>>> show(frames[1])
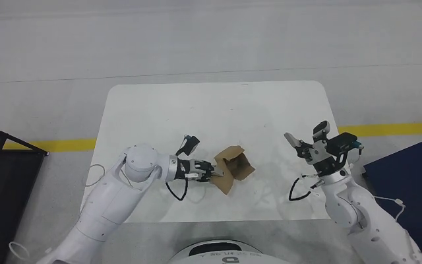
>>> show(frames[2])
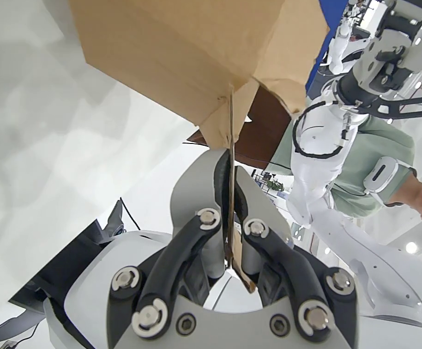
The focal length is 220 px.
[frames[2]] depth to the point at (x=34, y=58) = 0.124 meters.
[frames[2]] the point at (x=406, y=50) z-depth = 0.198 meters.
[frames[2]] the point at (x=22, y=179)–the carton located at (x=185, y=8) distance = 0.148 meters.
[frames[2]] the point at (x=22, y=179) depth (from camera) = 0.151 meters.
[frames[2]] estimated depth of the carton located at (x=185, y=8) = 0.091 meters.
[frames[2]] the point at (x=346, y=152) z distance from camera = 0.394 meters.
